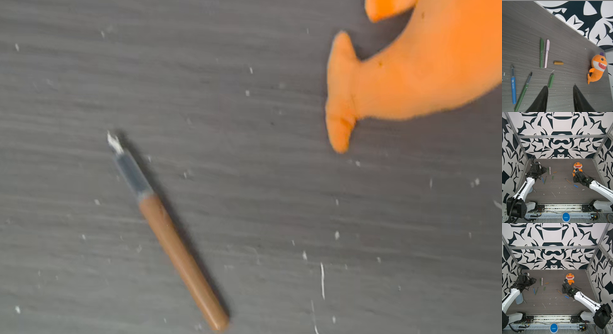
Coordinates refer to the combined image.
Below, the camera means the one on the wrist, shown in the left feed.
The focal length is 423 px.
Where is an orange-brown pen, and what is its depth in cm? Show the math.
Position in the image: (173, 239)
Endpoints: (107, 133), (224, 330)
Apparent size = √((224 - 107)² + (330 - 133)²) = 229 px
True size ≈ 12.8 cm
Depth = focal length · true size / apparent size = 423 · 12.8 / 229 = 23.6 cm
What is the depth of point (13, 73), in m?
0.270
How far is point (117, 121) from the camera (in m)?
0.261
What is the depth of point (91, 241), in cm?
24.6
